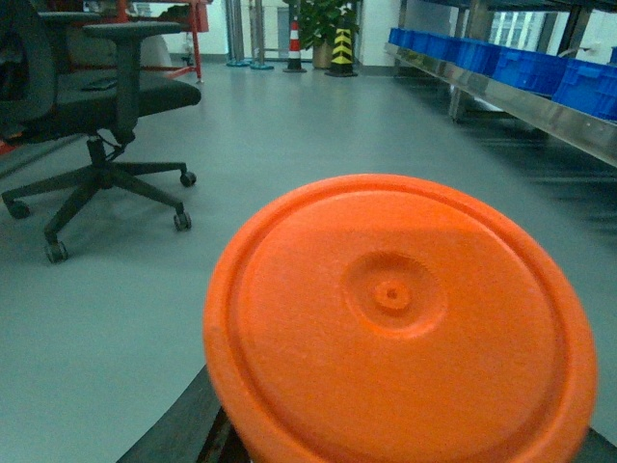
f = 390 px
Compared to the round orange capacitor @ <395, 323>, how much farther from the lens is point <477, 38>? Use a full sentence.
In this image, point <477, 38> is behind the round orange capacitor @ <395, 323> by roughly 224.5 cm.
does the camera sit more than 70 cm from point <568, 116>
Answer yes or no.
yes
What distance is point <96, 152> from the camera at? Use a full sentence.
Point <96, 152> sits 129.8 cm from the camera.
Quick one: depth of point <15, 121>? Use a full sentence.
In camera coordinates, point <15, 121> has a depth of 100.2 cm.
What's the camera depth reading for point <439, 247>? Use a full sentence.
The z-distance from the camera to point <439, 247> is 6.7 cm.
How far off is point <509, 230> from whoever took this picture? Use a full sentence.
Point <509, 230> lies at roughly 6.8 cm from the camera.
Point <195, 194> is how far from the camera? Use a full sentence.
The z-distance from the camera to point <195, 194> is 152.4 cm.
